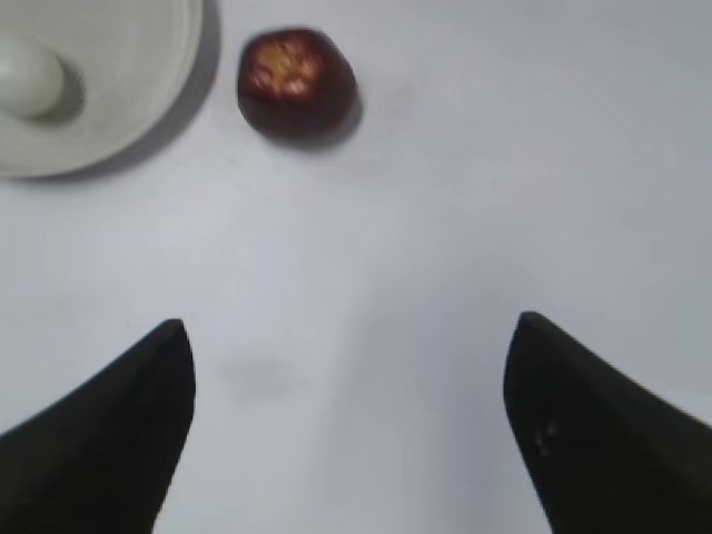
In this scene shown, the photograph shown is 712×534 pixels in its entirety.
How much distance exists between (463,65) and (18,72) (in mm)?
244

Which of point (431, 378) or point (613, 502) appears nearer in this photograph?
point (613, 502)

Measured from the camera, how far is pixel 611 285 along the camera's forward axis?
332 mm

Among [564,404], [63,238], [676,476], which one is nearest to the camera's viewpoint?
[676,476]

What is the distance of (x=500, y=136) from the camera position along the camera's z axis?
1.062 ft

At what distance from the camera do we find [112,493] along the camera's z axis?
0.273ft

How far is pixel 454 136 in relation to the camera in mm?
322

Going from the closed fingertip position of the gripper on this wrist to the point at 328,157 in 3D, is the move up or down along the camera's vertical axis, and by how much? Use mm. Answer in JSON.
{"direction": "up", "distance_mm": 78}

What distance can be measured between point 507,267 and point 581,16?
0.153 m

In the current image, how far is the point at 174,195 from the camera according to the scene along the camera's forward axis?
31.8cm

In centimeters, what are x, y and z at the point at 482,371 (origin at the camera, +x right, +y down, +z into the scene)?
(7.5, 7.5, 33.1)

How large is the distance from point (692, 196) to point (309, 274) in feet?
0.771

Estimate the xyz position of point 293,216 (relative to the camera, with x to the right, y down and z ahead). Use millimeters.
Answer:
(-38, -18, 320)

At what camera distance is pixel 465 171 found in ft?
1.063

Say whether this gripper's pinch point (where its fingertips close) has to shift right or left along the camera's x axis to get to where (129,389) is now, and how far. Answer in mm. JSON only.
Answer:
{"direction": "left", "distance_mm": 36}

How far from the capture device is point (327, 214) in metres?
0.321

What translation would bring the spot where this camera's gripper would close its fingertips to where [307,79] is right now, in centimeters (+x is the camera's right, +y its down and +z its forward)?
(-2.5, -11.2, 16.1)

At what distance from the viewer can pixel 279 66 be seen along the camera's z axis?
0.281 metres

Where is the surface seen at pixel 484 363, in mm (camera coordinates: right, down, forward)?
(76, 70, 331)

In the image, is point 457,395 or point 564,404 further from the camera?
point 457,395

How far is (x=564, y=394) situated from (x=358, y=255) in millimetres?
233

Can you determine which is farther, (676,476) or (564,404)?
(564,404)

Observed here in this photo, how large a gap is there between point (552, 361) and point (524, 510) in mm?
282

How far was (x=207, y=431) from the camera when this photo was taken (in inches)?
12.79

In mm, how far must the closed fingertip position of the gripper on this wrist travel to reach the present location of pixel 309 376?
213

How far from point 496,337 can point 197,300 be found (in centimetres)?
17.9

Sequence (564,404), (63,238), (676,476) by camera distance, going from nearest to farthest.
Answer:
1. (676,476)
2. (564,404)
3. (63,238)
